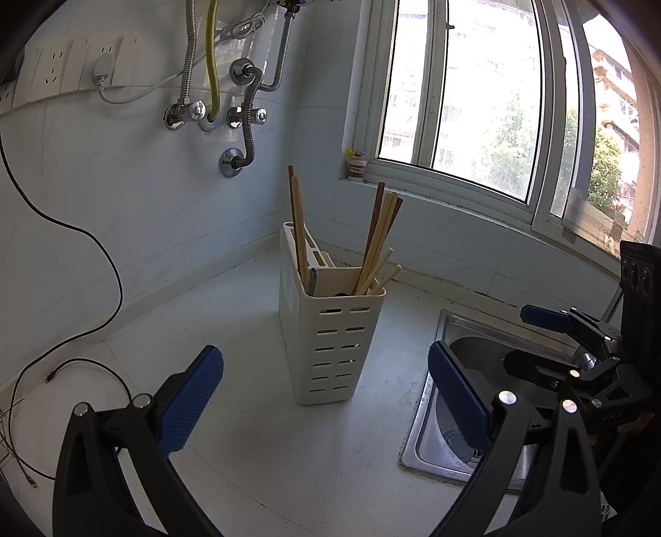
Q: The spot at [378, 391] — depth? Reply in plain English.
A: The spot at [378, 391] lies at roughly 32.7 cm from the camera.
Q: Judging by depth only, is the spot at [255, 409] nearer to the viewer than the spot at [192, 200]? Yes or no?
A: yes
Q: What's the distance to the spot at [260, 414] from the camera position? Reply in plain English.
A: Judging by eye, the spot at [260, 414] is 27.3 cm from the camera.
Q: distance from the spot at [260, 414] to the spot at [285, 91]? Reply in plain English.
A: From the spot at [260, 414] to the spot at [285, 91] it is 67.4 cm.
Q: Depth to the spot at [285, 91], please. Reply in plain English.
A: Looking through the camera, the spot at [285, 91] is about 50.5 cm away.
